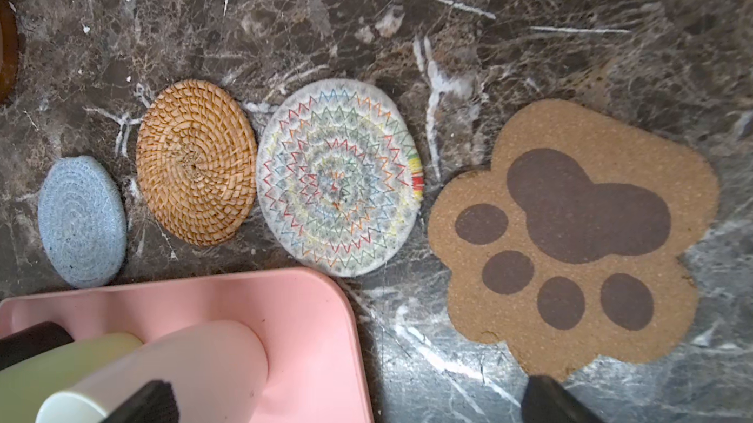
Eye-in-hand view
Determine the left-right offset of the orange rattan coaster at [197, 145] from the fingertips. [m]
left: 0.106 m
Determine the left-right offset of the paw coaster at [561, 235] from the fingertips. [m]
right: 0.100 m
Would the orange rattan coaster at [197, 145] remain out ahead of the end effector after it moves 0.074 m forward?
yes
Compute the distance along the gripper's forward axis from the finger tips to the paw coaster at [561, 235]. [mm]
84 mm
